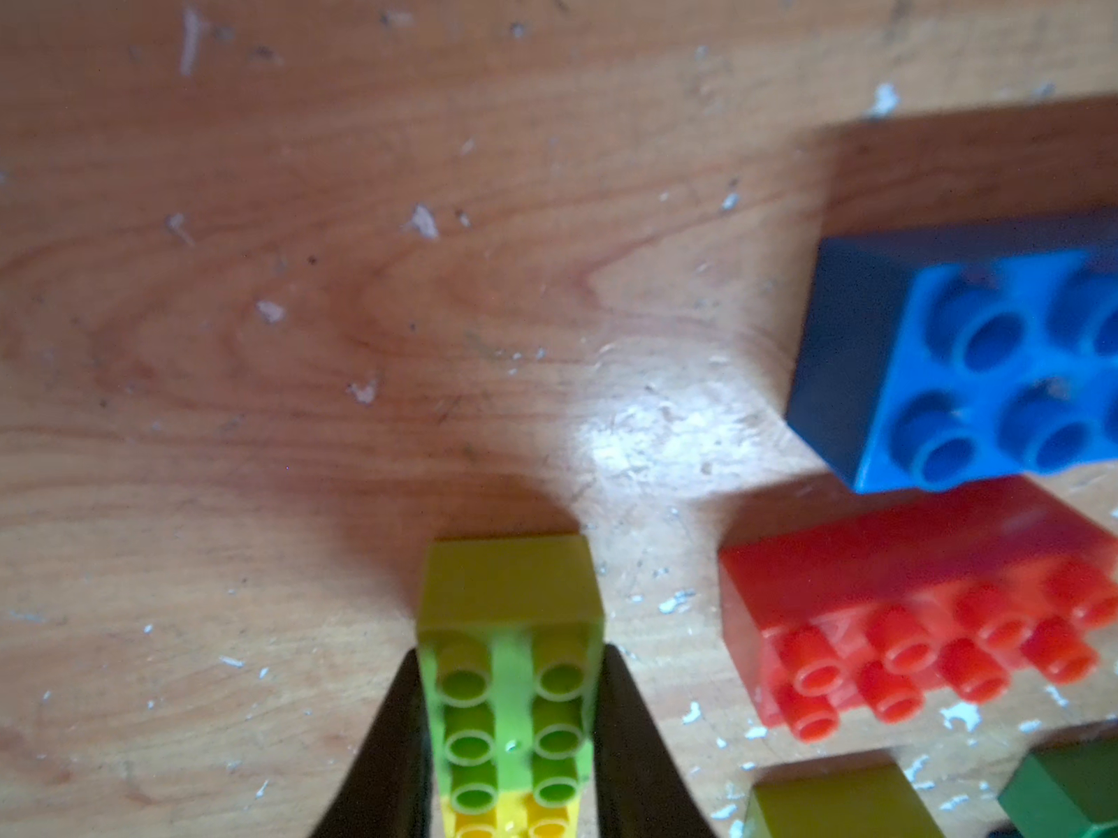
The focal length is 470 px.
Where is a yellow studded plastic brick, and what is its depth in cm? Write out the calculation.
Position in the image: (852, 804)
Endpoints: (751, 801), (920, 801)
Apparent span = 920 - 751 = 169 px
Real span: about 4.9 cm
Distance = focal length * real span / apparent span = 470 * 4.9 / 169 = 13.6 cm
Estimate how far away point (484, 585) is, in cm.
8.4
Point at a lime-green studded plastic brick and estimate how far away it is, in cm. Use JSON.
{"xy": [511, 603], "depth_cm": 8.1}
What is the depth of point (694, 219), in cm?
6.9
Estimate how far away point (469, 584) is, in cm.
8.4
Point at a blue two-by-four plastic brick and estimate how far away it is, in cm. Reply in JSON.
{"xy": [991, 347], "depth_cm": 5.8}
